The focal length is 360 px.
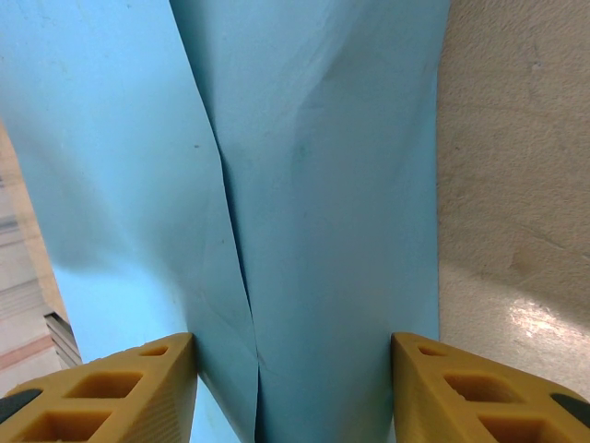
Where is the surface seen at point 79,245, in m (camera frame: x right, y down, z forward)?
(-0.075, 0.009, 0.126)

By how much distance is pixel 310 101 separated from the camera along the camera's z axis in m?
0.069

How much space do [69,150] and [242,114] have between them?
2.68 inches

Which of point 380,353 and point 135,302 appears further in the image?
point 135,302

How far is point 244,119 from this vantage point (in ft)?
0.238

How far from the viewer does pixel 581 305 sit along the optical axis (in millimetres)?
92

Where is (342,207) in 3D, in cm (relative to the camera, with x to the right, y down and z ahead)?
(1.0, -0.3, 7.6)

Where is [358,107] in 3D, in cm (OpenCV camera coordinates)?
(1.3, -2.3, 7.4)

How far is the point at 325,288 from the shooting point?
0.249ft

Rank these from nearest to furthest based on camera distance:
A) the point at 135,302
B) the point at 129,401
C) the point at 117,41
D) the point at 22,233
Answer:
the point at 129,401 < the point at 117,41 < the point at 135,302 < the point at 22,233

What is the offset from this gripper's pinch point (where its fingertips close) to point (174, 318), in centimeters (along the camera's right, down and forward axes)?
(-3.2, -0.8, 0.2)

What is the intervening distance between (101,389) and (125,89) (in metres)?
0.067

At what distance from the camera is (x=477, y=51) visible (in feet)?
0.299

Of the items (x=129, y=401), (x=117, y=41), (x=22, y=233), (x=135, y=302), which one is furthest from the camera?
(x=22, y=233)

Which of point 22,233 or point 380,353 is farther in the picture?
point 22,233

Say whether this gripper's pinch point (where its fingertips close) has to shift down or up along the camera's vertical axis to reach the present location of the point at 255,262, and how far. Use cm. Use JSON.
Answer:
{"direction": "up", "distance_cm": 2.5}

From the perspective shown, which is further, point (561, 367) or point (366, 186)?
point (561, 367)

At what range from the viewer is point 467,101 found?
9.6 cm

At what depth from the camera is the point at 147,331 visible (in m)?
0.112

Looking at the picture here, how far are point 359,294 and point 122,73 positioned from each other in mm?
76

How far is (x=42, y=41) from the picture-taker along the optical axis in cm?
10.2

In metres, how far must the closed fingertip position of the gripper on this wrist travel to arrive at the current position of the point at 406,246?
0.039

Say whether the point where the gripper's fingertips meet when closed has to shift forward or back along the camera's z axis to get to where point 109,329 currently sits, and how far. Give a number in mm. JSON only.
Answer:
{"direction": "forward", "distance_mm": 38}

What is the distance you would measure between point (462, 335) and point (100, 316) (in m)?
0.128

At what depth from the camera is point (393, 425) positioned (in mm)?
92

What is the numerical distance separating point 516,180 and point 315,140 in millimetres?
59

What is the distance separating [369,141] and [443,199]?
0.043 metres
